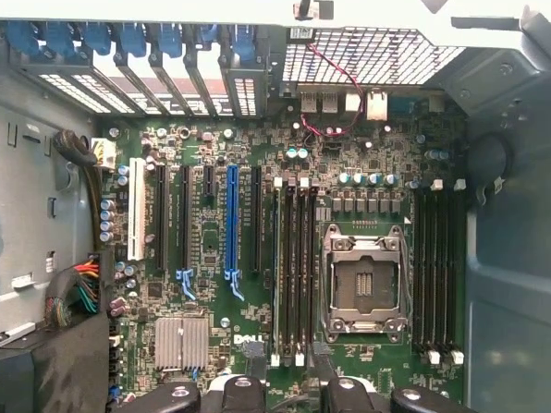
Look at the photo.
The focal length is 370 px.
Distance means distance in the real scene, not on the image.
> Based on this photo, what's the distance between point column 445, row 18 and point column 6, row 383? Tell me briefly.
300mm
> Straight-line distance, point column 42, row 377 to point column 247, row 285? Tell me briefly.
My estimate is 161mm.
> Any idea how far point column 184, row 309 is from point column 281, row 200? Tell me briefly.
Roughly 128mm in a straight line.
> Which is the far one, point column 42, row 377 or point column 247, row 285? Tell me briefly.
Point column 247, row 285, I'd say.
> Does the camera see point column 281, row 200 at a greater distance than point column 445, row 18?
yep
> I need to know if point column 184, row 309 is closer than 500mm to the camera.
yep
> What distance is point column 6, row 383 from the camera at? Tell me briefly.
186mm or so.
> camera to point column 5, row 286 distance pls
Tell me briefly.
The depth is 209mm.
